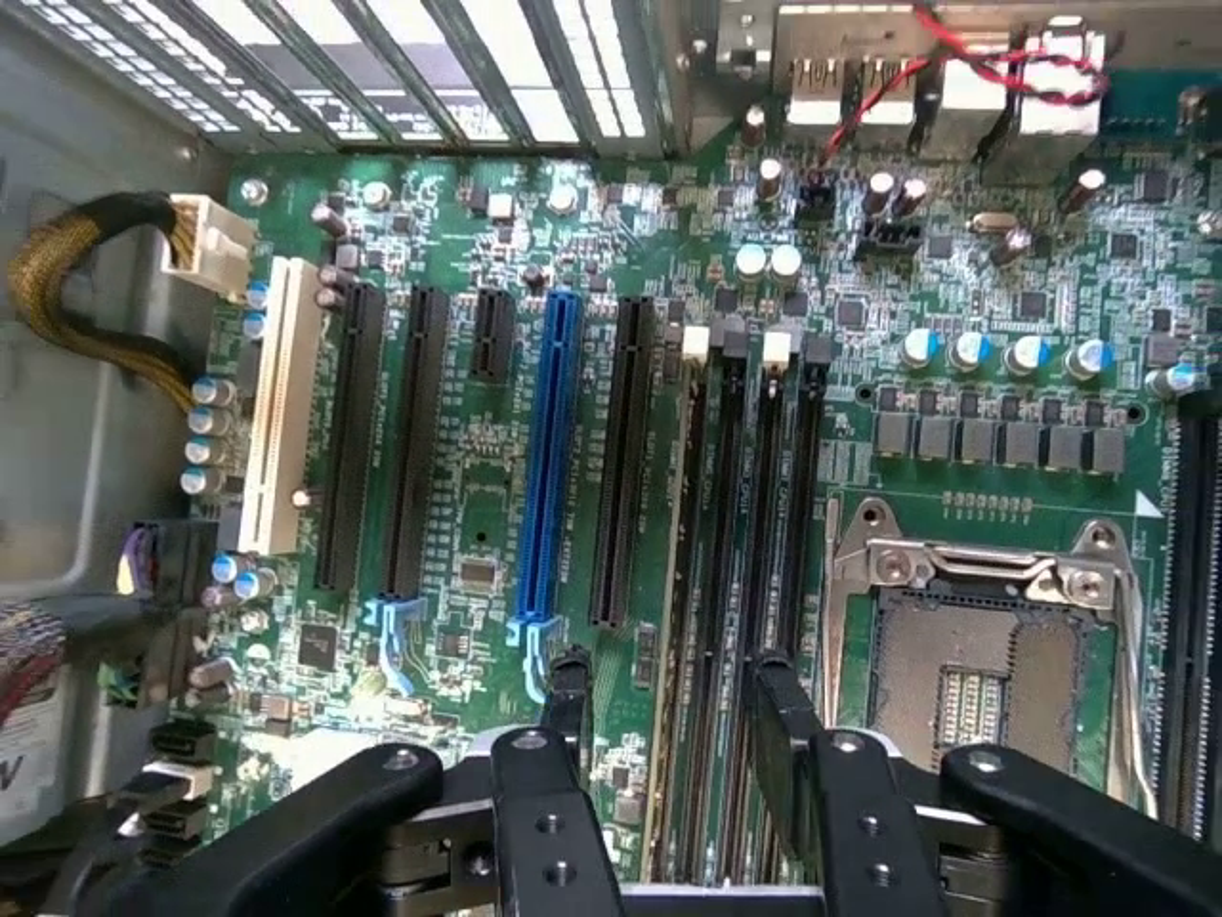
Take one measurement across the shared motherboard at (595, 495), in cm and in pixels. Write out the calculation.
Actual size ≈ 27.1 cm
Edge pixels: (187, 486), (1191, 510)
Apparent size = sqrt((1191 - 187)^2 + (510 - 486)^2) = 1004 px
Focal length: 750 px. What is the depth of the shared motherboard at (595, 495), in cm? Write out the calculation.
Distance = focal length * actual size / apparent size = 750 * 27.1 / 1004 = 20.2 cm
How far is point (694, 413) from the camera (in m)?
0.203
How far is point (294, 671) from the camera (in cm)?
22.4
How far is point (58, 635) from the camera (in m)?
0.156
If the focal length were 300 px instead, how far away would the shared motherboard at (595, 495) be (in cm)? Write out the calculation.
Distance = focal length * actual size / apparent size = 300 * 27.1 / 1004 = 8.1 cm
